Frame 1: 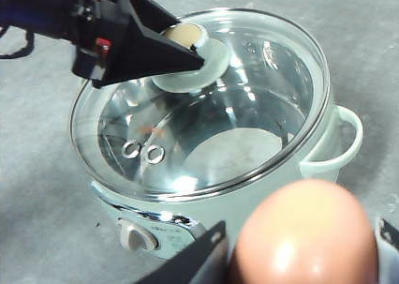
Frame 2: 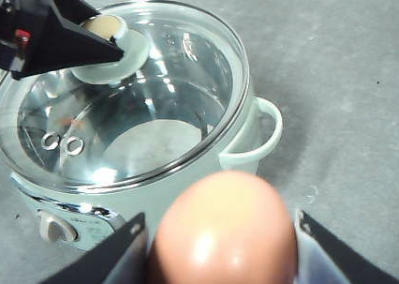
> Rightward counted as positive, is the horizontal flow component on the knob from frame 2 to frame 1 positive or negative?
positive
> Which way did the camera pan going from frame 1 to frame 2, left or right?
right
